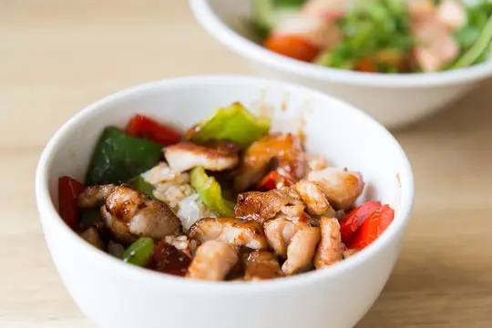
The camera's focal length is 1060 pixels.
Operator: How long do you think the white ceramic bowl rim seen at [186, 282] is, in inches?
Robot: 5.1
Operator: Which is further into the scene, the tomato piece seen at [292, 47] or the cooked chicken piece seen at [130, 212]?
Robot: tomato piece
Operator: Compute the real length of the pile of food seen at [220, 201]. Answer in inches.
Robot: 5.1
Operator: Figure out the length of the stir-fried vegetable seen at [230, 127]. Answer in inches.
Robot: 1.3
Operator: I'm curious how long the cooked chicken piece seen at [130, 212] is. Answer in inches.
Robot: 1.5
